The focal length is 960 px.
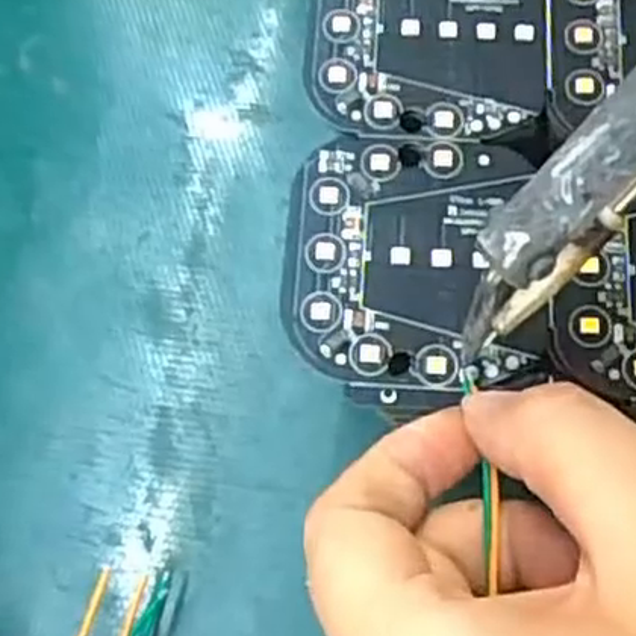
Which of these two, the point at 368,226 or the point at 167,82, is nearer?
the point at 368,226

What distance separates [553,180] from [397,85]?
61 mm

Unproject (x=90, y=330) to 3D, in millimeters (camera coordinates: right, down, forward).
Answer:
(-60, 3, 257)

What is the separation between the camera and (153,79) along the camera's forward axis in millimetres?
275

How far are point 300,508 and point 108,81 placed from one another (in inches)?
5.19

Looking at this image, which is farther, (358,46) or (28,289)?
(28,289)

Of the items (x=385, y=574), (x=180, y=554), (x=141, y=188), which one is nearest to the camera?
(x=385, y=574)

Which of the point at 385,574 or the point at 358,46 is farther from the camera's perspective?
the point at 358,46

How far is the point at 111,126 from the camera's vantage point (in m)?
0.270

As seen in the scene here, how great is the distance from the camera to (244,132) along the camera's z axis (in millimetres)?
269

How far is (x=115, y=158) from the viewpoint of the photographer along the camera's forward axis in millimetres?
268

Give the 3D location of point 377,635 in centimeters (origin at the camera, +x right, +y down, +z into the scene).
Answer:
(0.9, 4.6, 14.2)

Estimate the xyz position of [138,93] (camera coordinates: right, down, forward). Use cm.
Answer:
(-5.1, -6.5, 27.3)

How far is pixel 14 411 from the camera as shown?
25.2cm

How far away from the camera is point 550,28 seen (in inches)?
8.31

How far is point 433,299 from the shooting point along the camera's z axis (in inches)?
7.75

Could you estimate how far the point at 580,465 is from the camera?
0.507 ft

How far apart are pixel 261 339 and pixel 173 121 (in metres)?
0.069

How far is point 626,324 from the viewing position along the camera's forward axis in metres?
0.193

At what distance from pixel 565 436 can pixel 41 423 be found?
145mm

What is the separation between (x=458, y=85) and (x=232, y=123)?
0.083m

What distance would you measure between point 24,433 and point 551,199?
15.4 centimetres

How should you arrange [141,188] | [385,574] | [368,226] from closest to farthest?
[385,574] < [368,226] < [141,188]
